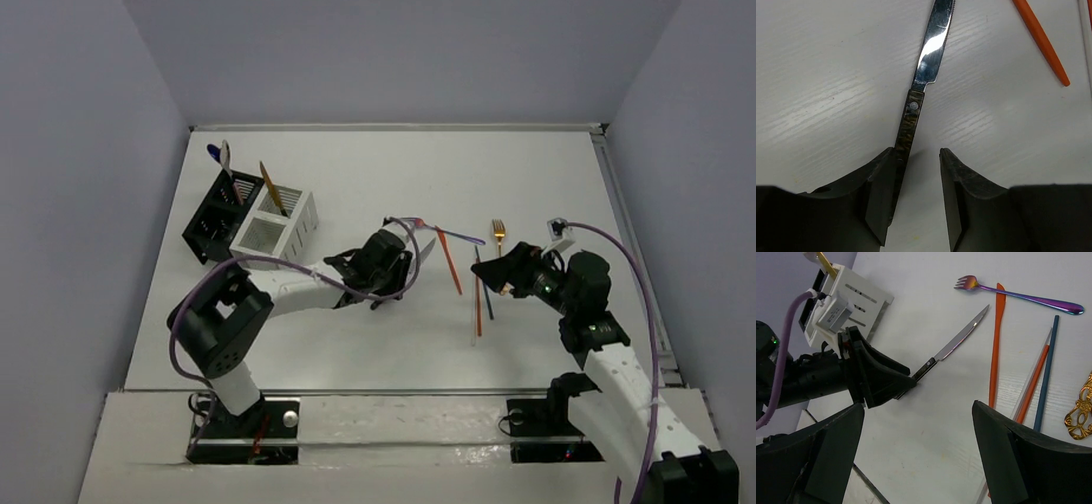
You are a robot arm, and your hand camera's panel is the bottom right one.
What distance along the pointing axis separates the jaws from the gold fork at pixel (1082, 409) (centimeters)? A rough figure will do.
2 cm.
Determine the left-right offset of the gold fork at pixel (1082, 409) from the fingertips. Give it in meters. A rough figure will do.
0.16 m right, roughly.
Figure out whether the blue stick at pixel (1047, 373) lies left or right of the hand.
Right, no doubt.
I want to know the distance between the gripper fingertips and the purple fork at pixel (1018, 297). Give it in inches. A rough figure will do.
Roughly 9 in.
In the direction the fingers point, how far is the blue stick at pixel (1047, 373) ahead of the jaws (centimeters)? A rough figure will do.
Around 7 cm forward.
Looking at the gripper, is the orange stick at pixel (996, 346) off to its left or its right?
I'm going with right.
